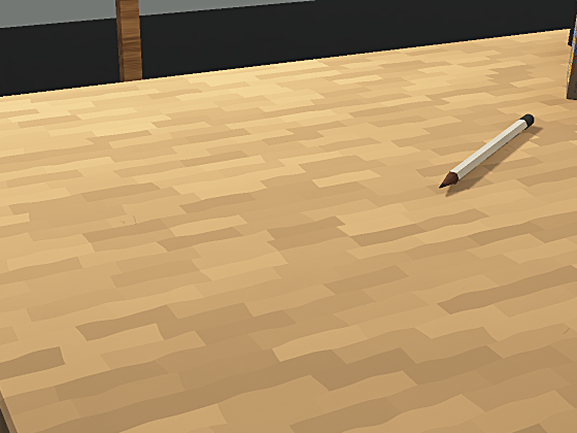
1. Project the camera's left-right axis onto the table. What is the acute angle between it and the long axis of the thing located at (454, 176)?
57°
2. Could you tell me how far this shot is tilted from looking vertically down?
65°
